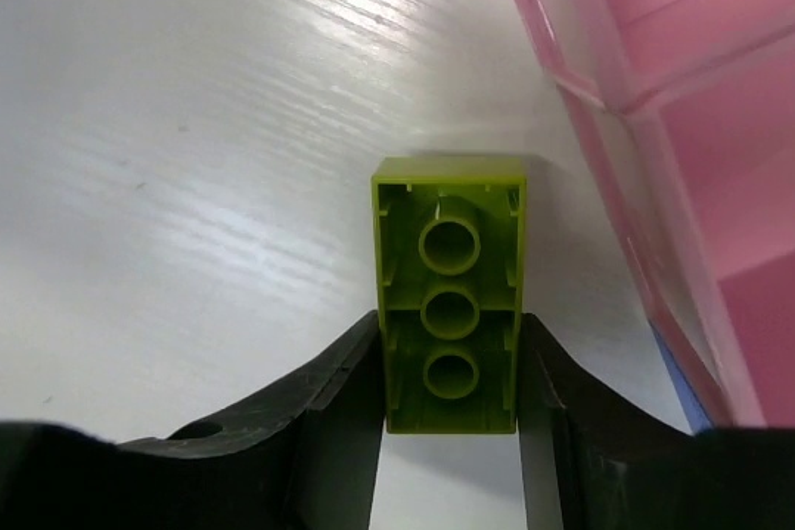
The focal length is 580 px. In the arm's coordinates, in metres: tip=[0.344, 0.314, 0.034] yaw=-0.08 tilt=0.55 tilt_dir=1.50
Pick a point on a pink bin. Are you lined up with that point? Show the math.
Pink bin: pixel (764, 288)
Spot straight below the gripper: (452, 325)
Error right in the picture ≈ 0.081 m
Error up in the picture ≈ 0.009 m
Picture right, in the arm's axes = (cos(yaw), sin(yaw)) = (cos(-0.08), sin(-0.08)) = (0.997, -0.080)
Picture up, in the arm's axes = (-sin(yaw), cos(yaw)) = (0.080, 0.997)
Move = error right · picture right + error up · picture up = 0.081 · (0.997, -0.080) + 0.009 · (0.080, 0.997) = (0.081, 0.002) m
Target = tip + move = (0.344, 0.314) + (0.081, 0.002) = (0.425, 0.316) m
Distance to move = √(0.081² + 0.002²) = 0.081 m
Lined up (within 0.02 m)? 0.081 ≥ 0.02, so no
